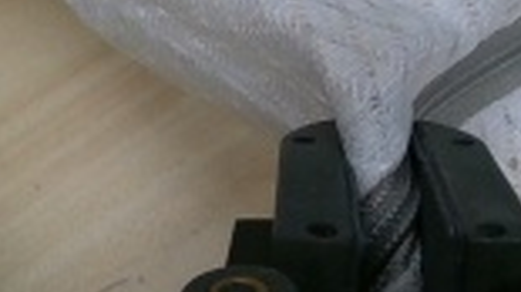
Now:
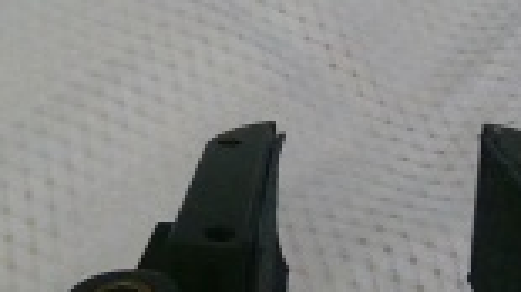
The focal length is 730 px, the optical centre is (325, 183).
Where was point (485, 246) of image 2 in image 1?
on the gripper
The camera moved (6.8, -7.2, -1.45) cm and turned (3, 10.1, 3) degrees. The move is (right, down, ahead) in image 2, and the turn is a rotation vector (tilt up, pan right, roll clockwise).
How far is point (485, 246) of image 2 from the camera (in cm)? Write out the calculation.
Match in image 1: it moves with the camera, so can't triangulate
Depth by eye ≈ 10.9 cm
